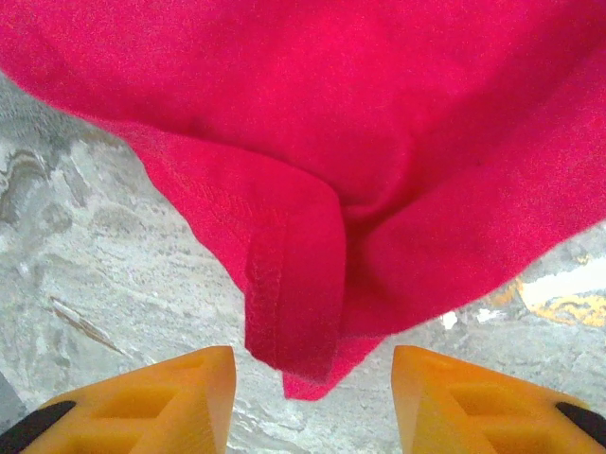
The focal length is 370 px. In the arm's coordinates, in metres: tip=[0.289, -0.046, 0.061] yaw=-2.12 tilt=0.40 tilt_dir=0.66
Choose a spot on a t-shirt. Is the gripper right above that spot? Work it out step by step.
T-shirt: pixel (294, 313)
Where the gripper would land: (328, 340)
Offset right in the image ≈ -0.009 m
Offset up in the image ≈ 0.007 m
Image right, in the arm's axes = (cos(yaw), sin(yaw)) = (cos(-2.12), sin(-2.12)) = (-0.522, -0.853)
Image up, in the arm's axes = (-sin(yaw), cos(yaw)) = (0.853, -0.522)
Move = offset right × image right + offset up × image up = -0.009 × (-0.522, -0.853) + 0.007 × (0.853, -0.522) = (0.011, 0.004) m
Target = tip + move = (0.289, -0.046) + (0.011, 0.004) = (0.300, -0.042) m
Distance to move = √(0.011² + 0.004²) = 0.012 m
Lined up (within 0.02 m)? 0.012 < 0.02, so yes
